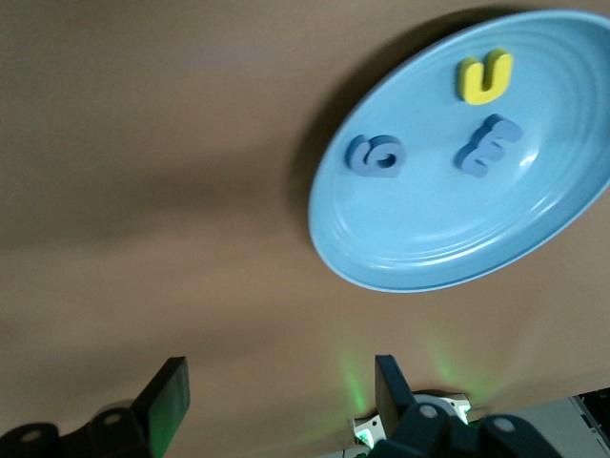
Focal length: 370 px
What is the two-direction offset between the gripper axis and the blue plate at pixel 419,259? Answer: The sideways and vertical offset from the gripper's axis to the blue plate at pixel 419,259 is 3.8 inches right and 1.0 inches up.
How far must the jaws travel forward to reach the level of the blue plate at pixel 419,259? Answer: Ignoring sideways offset, the blue plate at pixel 419,259 is ahead of the fingertips along the gripper's pointing direction by 4.5 inches.
